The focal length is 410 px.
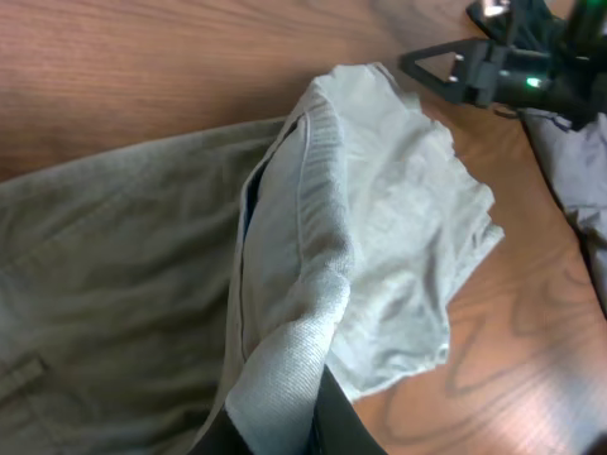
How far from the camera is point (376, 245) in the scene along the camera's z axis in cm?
41.6

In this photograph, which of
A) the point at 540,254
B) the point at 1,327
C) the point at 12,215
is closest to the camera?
the point at 1,327

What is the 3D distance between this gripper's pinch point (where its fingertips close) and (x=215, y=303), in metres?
0.225

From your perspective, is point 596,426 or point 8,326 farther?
point 596,426

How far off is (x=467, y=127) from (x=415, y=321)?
33.4 centimetres

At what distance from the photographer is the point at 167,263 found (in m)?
0.304

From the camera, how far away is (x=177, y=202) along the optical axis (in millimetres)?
324

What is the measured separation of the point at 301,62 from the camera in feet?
1.522

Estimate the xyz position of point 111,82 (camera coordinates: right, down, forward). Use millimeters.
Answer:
(-159, -120, 332)

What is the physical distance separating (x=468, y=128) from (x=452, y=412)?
1.282 feet

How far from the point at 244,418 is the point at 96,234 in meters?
0.263

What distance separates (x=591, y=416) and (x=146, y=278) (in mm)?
546

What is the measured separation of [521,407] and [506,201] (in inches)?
10.62

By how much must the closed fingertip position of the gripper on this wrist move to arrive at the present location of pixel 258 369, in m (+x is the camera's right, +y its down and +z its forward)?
(-0.004, -0.006, -0.017)

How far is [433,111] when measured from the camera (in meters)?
0.566

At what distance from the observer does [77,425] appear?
0.241 meters

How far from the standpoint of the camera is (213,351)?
0.981ft

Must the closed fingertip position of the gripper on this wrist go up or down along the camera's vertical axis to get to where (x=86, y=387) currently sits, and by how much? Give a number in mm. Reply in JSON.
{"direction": "down", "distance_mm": 66}

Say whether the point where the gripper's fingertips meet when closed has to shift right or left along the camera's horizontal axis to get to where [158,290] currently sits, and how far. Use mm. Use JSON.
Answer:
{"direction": "left", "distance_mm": 100}

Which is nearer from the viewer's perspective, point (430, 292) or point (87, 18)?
point (87, 18)

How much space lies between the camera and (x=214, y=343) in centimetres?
30.1

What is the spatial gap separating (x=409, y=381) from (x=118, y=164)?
31.6cm

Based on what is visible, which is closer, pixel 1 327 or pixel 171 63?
pixel 1 327

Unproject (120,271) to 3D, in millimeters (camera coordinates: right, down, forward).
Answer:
(-129, 31, 284)

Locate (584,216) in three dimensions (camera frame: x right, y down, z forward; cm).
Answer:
(43.0, -1.6, 64.1)

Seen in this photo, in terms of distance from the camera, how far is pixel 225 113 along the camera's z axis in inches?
15.06

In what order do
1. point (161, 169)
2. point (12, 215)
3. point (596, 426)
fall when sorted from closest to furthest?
point (12, 215)
point (161, 169)
point (596, 426)
